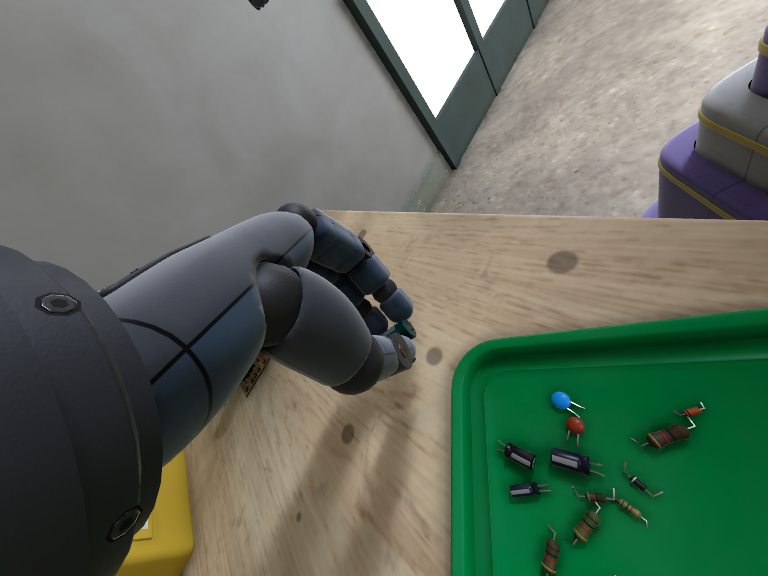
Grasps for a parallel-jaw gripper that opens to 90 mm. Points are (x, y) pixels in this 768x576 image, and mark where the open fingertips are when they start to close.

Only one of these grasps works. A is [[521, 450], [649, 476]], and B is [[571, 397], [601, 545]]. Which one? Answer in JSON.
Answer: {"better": "B", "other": "slips"}

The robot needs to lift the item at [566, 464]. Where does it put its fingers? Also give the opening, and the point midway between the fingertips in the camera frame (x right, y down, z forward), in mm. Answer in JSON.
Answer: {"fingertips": [[570, 420], [581, 508]], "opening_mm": 29, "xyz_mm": [73, 67, 105]}

